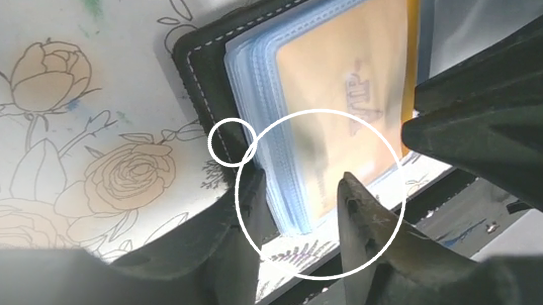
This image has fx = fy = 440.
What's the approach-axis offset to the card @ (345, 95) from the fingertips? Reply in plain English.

About 0.8 in along the axis.

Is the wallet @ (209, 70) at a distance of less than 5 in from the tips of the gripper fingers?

Yes

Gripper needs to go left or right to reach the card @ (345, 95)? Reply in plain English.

It's right for the card @ (345, 95).

